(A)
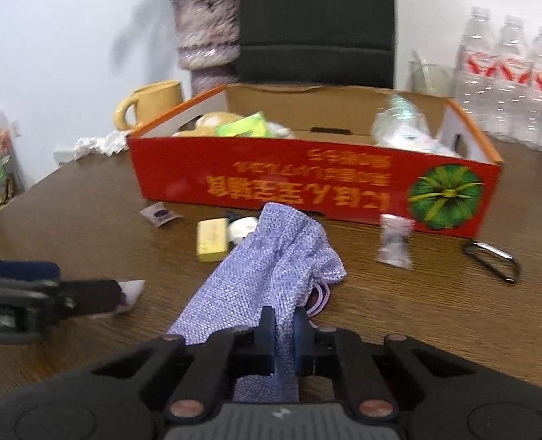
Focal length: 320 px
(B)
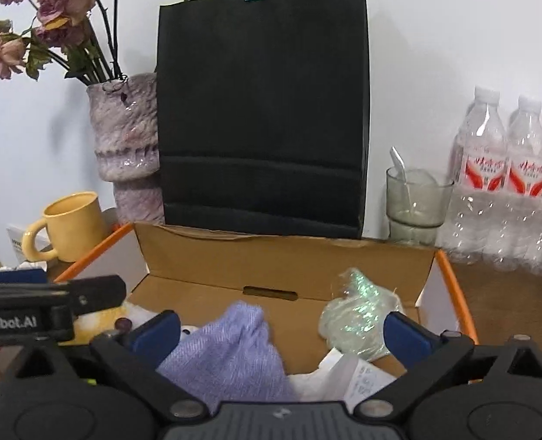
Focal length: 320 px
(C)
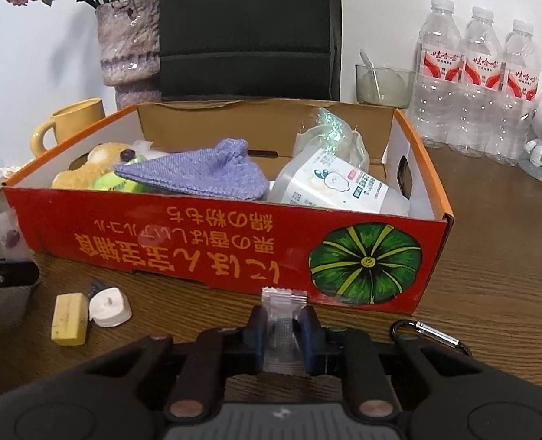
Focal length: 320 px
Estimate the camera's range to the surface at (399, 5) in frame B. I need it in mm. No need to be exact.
318mm
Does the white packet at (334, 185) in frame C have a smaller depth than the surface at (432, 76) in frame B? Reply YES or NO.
YES
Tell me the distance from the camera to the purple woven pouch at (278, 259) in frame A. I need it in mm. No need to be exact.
164mm
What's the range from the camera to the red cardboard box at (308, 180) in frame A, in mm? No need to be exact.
251mm
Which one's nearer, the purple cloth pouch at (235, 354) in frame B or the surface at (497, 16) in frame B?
the purple cloth pouch at (235, 354) in frame B
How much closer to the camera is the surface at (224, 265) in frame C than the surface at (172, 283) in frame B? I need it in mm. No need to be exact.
172mm
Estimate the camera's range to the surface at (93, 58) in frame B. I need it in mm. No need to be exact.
361mm
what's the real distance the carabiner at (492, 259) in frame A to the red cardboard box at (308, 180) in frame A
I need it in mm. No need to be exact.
163mm
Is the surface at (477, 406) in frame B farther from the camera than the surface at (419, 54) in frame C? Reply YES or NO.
NO
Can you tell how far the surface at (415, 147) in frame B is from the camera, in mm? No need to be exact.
391mm
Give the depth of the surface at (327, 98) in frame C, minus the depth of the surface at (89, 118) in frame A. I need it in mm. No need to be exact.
-533mm
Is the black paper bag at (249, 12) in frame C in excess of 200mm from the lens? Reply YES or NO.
YES
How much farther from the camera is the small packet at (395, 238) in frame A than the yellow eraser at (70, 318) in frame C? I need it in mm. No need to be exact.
66mm
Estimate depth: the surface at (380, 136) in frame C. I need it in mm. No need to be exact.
341mm
